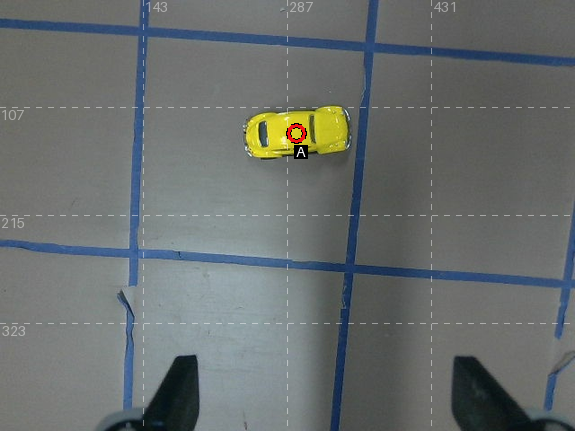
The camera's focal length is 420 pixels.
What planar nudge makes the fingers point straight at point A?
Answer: 6 mm to the left, then 113 mm up
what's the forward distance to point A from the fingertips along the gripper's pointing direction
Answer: 275 mm
